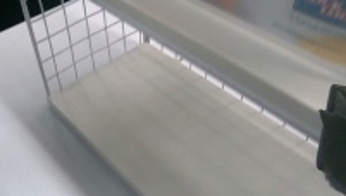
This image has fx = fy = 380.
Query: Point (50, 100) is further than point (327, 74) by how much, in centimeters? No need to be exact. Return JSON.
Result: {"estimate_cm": 25}
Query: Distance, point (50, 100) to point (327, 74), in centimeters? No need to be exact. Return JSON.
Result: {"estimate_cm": 32}
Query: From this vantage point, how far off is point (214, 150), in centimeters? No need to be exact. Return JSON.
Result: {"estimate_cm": 37}
